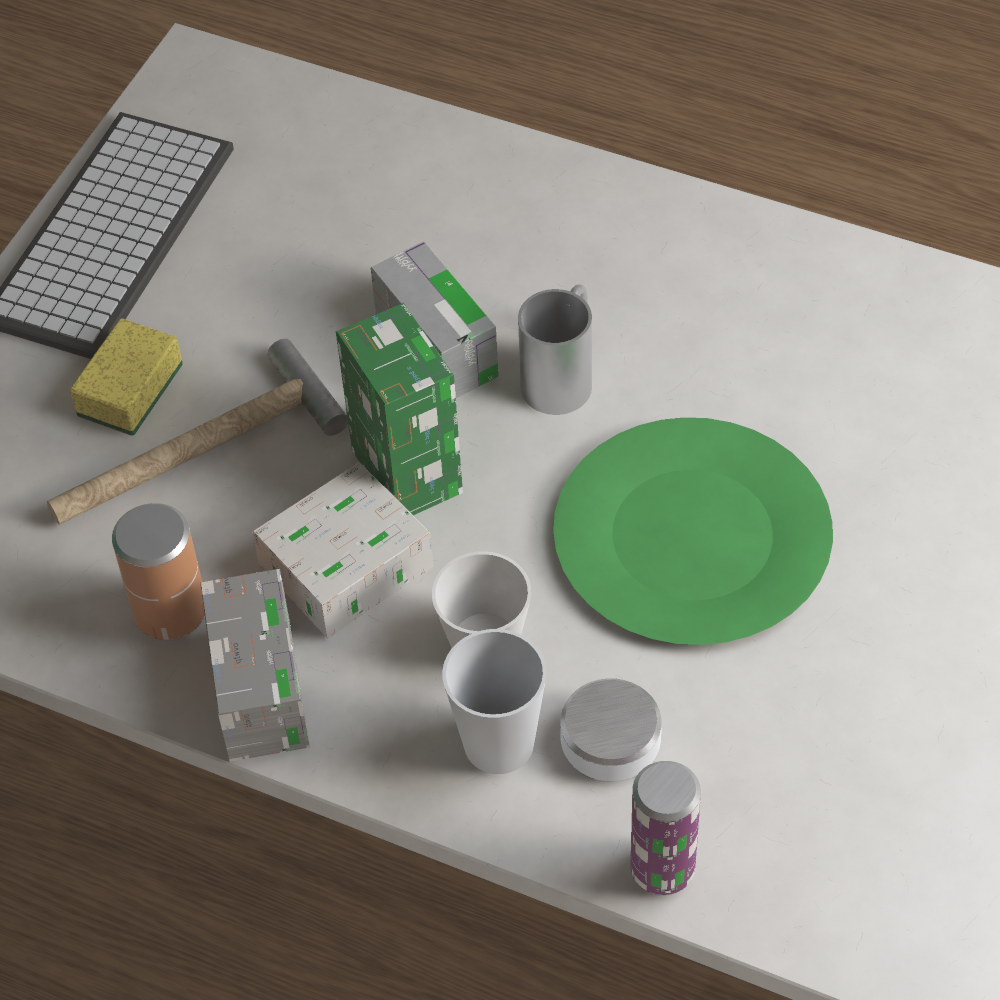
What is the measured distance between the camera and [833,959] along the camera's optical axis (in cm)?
188.6

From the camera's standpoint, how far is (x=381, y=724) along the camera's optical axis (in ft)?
6.651

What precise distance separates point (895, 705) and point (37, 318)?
901mm

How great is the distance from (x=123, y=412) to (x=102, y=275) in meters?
0.192

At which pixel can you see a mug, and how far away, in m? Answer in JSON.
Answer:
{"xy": [556, 350], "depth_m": 2.143}

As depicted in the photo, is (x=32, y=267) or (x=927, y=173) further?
(x=927, y=173)

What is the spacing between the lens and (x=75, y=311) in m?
2.292

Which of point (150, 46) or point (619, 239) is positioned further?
point (150, 46)

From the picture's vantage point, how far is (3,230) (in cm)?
353.1

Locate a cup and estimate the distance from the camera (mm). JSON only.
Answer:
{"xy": [481, 595], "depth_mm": 2070}

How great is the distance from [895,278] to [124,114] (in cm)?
81.0

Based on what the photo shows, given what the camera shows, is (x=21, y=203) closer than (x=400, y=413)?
No

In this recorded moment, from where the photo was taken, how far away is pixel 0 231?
353.0 centimetres

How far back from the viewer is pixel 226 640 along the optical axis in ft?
6.521

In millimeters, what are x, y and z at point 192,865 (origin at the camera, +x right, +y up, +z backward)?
(-377, -448, -2897)

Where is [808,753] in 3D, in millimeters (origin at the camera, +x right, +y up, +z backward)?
(261, -214, -1997)

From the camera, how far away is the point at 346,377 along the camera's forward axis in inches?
82.61

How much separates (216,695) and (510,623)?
0.829ft

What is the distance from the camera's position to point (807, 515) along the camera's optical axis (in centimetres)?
212.8
